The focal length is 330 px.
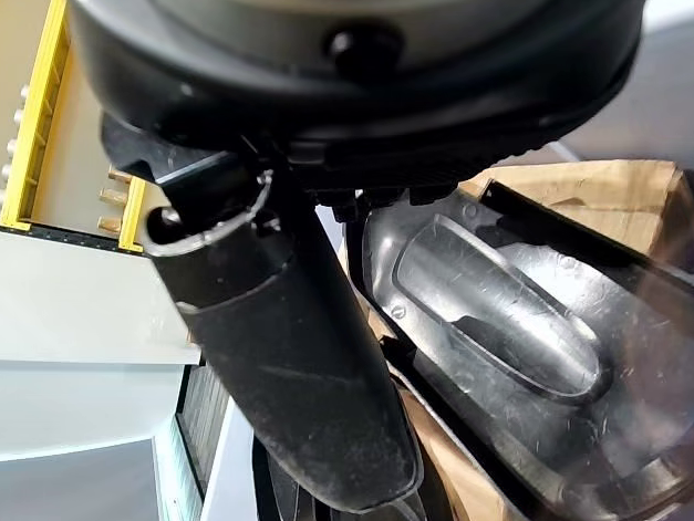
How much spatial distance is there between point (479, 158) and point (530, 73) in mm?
19

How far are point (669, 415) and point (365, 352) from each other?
0.524ft

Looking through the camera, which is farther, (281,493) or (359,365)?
(281,493)

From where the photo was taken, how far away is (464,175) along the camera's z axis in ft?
0.24

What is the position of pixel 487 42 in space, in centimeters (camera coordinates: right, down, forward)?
(1.8, -2.8, 4.4)

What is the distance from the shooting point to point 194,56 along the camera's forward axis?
4.4 centimetres

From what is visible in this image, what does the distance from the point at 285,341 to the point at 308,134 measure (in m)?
0.04

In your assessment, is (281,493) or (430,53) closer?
(430,53)

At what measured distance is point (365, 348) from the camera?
6.5 cm

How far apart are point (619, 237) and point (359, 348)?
19.4cm

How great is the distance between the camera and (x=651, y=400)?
0.14 m

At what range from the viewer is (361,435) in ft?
0.22

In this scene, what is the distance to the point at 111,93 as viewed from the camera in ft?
0.17

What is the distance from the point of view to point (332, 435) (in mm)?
65

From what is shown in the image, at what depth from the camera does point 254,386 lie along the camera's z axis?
5.9 cm

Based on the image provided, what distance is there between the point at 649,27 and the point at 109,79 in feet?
0.58

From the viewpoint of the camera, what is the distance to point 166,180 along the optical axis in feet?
0.17

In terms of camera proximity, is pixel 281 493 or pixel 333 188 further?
pixel 281 493

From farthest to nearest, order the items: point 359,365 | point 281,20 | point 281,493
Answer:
point 281,493, point 359,365, point 281,20

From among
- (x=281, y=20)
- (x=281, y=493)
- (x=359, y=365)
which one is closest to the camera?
(x=281, y=20)

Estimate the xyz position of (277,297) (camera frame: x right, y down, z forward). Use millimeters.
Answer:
(-12, 6, 54)

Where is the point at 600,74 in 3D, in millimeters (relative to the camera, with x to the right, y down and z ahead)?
(38, -28, 51)

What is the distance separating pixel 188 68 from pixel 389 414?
0.07 m
